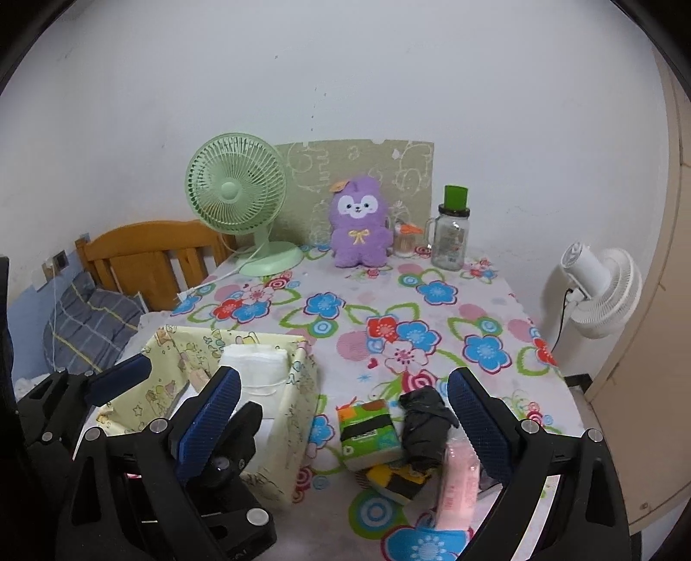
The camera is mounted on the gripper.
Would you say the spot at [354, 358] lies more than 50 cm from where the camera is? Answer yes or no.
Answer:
no
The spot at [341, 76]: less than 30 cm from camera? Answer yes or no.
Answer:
no
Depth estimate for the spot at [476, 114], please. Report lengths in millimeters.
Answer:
491 mm
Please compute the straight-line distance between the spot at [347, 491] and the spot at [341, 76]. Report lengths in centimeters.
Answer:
77.6 cm
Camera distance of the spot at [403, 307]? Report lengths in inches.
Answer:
18.3 in
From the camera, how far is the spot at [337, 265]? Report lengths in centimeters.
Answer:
60.9 cm
